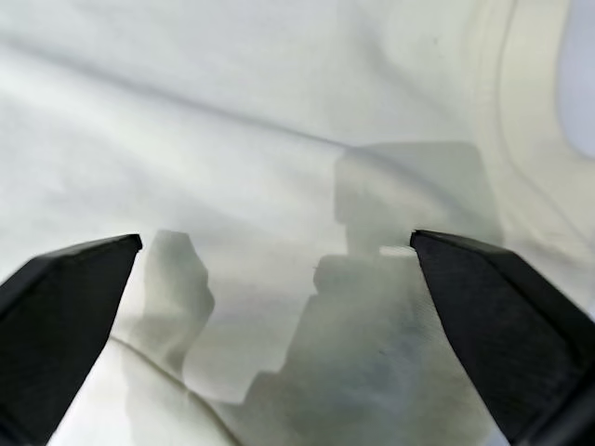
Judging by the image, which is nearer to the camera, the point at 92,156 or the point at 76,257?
the point at 76,257

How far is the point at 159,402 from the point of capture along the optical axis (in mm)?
99

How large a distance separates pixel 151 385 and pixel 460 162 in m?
0.140

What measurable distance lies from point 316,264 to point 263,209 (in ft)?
0.096

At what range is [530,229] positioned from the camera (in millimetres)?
97

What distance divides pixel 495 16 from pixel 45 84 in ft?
0.656

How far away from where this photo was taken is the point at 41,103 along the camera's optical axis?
0.416ft

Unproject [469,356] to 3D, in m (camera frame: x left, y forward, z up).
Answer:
(-0.043, 0.071, -0.031)

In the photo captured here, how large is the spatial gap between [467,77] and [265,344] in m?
0.130

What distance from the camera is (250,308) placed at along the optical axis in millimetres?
106

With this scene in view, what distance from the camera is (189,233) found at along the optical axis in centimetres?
11.2

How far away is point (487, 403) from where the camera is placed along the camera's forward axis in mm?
65

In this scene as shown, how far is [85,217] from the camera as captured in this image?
11.7cm

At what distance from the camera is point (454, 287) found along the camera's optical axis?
0.077 metres

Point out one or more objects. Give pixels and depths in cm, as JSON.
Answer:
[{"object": "fabric", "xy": [279, 111], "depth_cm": 11.5}]

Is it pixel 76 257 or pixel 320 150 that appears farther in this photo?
pixel 320 150

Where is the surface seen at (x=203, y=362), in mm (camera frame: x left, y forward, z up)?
(35, 103, -47)
